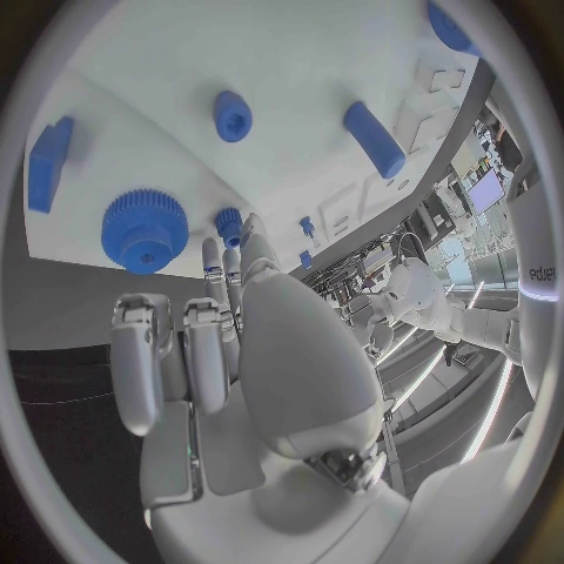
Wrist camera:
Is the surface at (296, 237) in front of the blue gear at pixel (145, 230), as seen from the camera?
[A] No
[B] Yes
[A] No

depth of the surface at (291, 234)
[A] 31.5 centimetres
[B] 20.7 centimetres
[B] 20.7 centimetres

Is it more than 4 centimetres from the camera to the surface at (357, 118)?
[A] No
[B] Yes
[B] Yes

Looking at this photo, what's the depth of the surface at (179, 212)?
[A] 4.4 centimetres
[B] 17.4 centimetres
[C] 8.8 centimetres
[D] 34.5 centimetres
[C] 8.8 centimetres

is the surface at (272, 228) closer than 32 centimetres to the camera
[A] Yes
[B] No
[A] Yes

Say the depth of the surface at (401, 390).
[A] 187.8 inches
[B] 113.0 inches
[B] 113.0 inches

